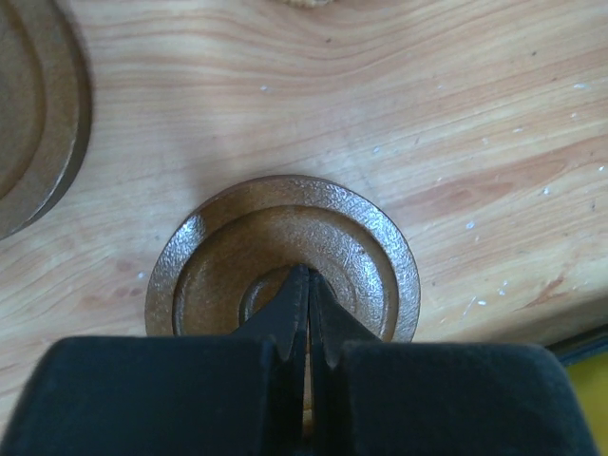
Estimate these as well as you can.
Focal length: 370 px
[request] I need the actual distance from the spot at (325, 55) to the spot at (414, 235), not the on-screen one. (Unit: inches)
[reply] 3.2
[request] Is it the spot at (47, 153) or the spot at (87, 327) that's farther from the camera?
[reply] spot at (87, 327)
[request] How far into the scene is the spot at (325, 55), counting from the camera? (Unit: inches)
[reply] 5.3
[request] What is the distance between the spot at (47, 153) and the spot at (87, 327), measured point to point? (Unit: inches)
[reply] 2.7
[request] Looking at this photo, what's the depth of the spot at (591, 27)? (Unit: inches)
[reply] 5.9
